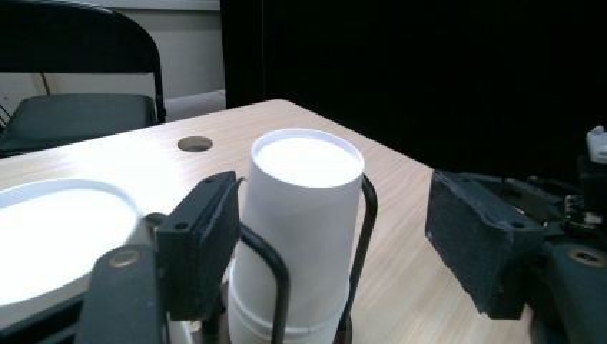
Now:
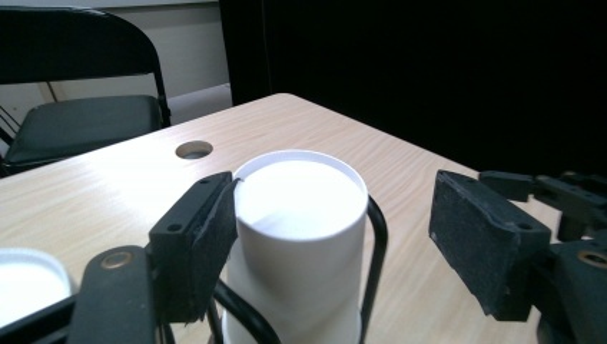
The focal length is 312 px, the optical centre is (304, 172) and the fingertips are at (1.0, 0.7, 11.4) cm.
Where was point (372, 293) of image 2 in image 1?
[358, 272]
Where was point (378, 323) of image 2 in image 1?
[362, 301]
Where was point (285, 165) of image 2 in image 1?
[289, 142]
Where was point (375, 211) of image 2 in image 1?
[368, 187]
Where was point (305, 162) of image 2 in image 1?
[308, 139]
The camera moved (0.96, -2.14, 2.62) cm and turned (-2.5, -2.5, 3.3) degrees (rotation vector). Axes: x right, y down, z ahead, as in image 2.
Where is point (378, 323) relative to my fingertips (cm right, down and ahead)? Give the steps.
In image 1: (362, 301)
Lens distortion: small
With the camera's turn undone = (362, 301) rotated by (2.5, 2.5, -3.3) degrees = (382, 283)
Shift in y = 283 − 323 = -40 px
Pixels from centre = 283 − 172 = 111 px
Depth = (focal length × move down − pixels from centre × move ahead) / shift = (312 × (-2.14) − 111 × 2.62) / (-40) = (-667.68 − 290.82) / (-40) = -958.5 / (-40) = 24.0 cm
Right of the camera = (x − centre x) × depth / focal length = (378 − 304) × 24.0 / 312 = 5.7 cm
Down from the camera = (y − centre y) × depth / focal length = (323 − 172) × 24.0 / 312 = 11.6 cm
Offset = (right, down, depth) − fingertips = (5.7, 11.6, 24.0) − (1.0, 0.7, 11.4) = (4.7, 10.9, 12.6) cm
Between the fingers? no
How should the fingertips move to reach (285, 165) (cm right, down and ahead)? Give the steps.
In image 1: (289, 142)
Lens distortion: small
With the camera's turn undone = (289, 142) rotated by (2.5, 2.5, -3.3) degrees = (300, 129)
Shift in y = 129 − 165 = -36 px
Pixels from centre = 129 − 172 = -43 px
Depth = (focal length × move down − pixels from centre × move ahead) / shift = (312 × (-2.14) − (-43) × 2.62) / (-36) = (-667.68 − (-112.66)) / (-36) = -555.02 / (-36) = 15.4 cm
Right of the camera = (x − centre x) × depth / focal length = (285 − 304) × 15.4 / 312 = -0.9 cm
Down from the camera = (y − centre y) × depth / focal length = (165 − 172) × 15.4 / 312 = -0.3 cm
Offset = (right, down, depth) − fingertips = (-0.9, -0.3, 15.4) − (1.0, 0.7, 11.4) = (-1.9, -1.0, 4.0) cm
Between the fingers? no
